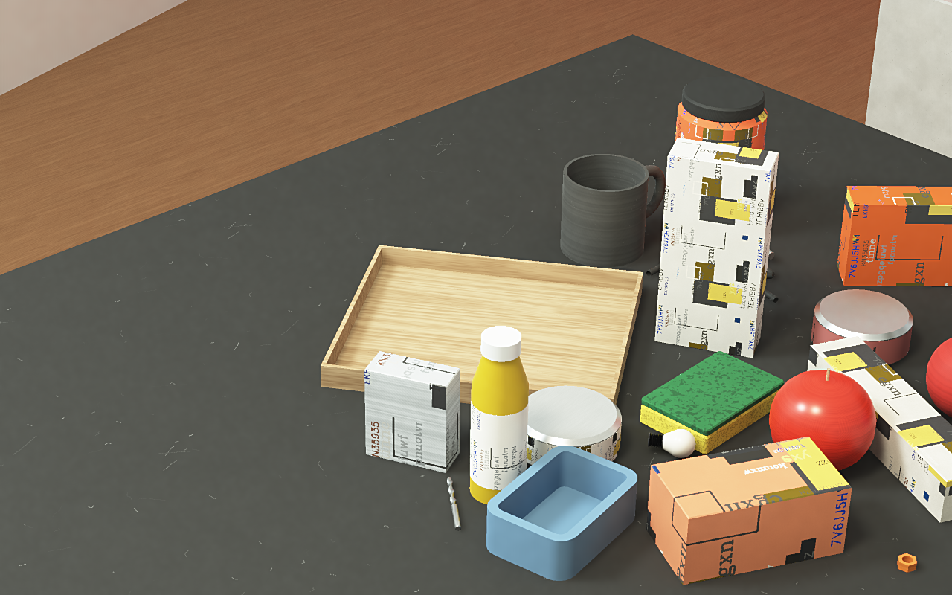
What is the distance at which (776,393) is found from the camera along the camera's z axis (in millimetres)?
1551

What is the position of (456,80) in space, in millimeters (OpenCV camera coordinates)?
(-43, -477, 4313)

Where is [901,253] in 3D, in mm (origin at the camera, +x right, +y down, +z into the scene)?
(390, -40, 1796)

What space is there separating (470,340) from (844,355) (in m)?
0.323

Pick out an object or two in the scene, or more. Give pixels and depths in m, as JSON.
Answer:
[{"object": "can", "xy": [573, 422], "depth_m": 1.546}, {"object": "bottle", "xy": [498, 414], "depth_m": 1.466}]

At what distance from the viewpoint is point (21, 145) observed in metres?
4.000

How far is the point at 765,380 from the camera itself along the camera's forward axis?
5.328 feet

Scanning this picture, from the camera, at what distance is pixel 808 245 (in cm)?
188.1

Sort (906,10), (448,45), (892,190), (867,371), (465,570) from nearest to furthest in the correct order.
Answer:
(465,570) < (867,371) < (892,190) < (906,10) < (448,45)

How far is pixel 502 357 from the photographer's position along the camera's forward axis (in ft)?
4.753

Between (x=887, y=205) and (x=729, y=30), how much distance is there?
287.4 centimetres

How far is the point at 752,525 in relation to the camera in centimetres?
141.9

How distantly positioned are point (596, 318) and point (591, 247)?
103 millimetres

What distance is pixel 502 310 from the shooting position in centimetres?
175.9

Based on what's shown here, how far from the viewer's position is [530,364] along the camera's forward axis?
1.681 meters

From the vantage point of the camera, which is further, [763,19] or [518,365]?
[763,19]

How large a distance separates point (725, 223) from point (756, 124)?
21.8 centimetres

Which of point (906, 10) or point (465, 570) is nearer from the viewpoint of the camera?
point (465, 570)
